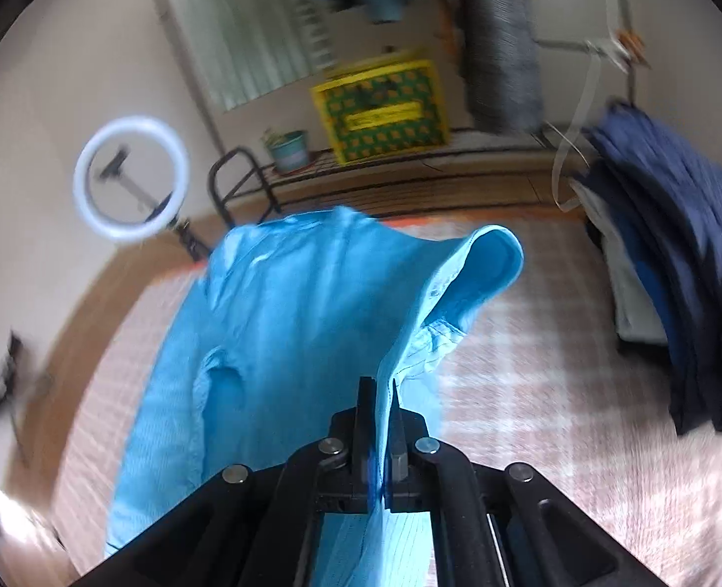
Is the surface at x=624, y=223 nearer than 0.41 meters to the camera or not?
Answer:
yes
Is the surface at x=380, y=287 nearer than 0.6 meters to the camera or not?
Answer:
yes
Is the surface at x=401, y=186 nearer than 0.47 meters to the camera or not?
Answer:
no
